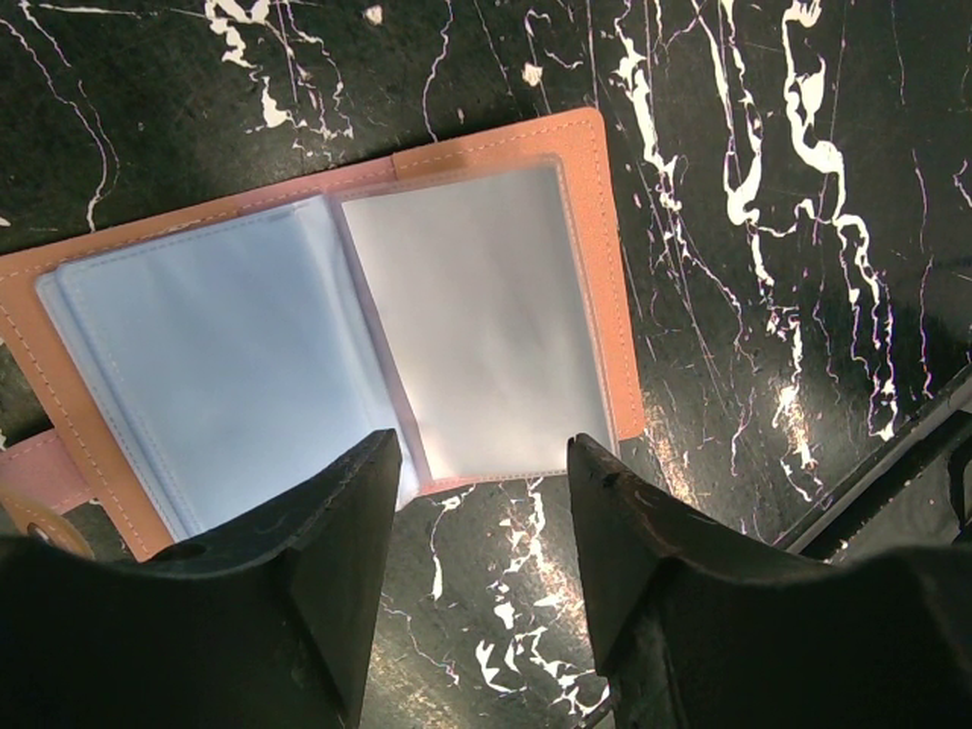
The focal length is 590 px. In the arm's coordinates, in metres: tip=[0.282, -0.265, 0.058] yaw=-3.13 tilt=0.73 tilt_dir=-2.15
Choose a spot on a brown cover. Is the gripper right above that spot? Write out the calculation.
Brown cover: at (571, 135)
Where the gripper would land: (434, 409)
Offset right in the image ~ 0.035 m
Offset up in the image ~ 0.077 m
Image right, in the arm's axes = (cos(yaw), sin(yaw)) = (cos(-3.13), sin(-3.13)) = (-1.000, -0.012)
Image up, in the arm's axes = (-sin(yaw), cos(yaw)) = (0.012, -1.000)
Move = offset right * image right + offset up * image up = 0.035 * (-1.000, -0.012) + 0.077 * (0.012, -1.000) = (-0.034, -0.077) m
Goal = tip + move = (0.282, -0.265) + (-0.034, -0.077) = (0.248, -0.342) m
Length of the move = sqrt((-0.034)**2 + (-0.077)**2) = 0.084 m
Lined up (within 0.02 m)? 0.084 >= 0.02, so no
